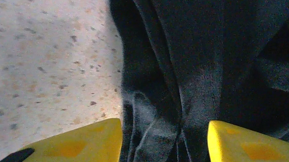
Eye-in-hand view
Give me the in-plane correction for aiming the gripper at the rolled hem at x=157, y=37.

Left by 0.4 cm; up by 3.6 cm.

how far in front of the tool tip is the rolled hem at x=157, y=37, along the approach

2.7 cm.

